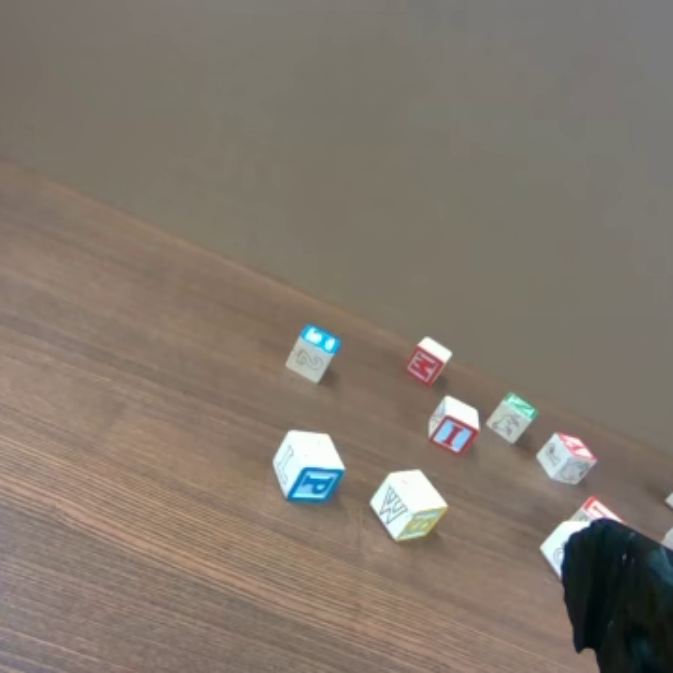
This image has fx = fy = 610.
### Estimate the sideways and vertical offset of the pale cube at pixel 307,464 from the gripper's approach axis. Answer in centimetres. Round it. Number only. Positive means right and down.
[1, 15]

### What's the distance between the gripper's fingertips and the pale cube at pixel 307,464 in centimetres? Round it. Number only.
26

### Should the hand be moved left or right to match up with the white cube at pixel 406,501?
right

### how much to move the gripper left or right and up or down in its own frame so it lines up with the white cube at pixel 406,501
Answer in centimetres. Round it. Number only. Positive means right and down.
[7, 18]

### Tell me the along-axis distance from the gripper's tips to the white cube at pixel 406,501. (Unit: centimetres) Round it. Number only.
21

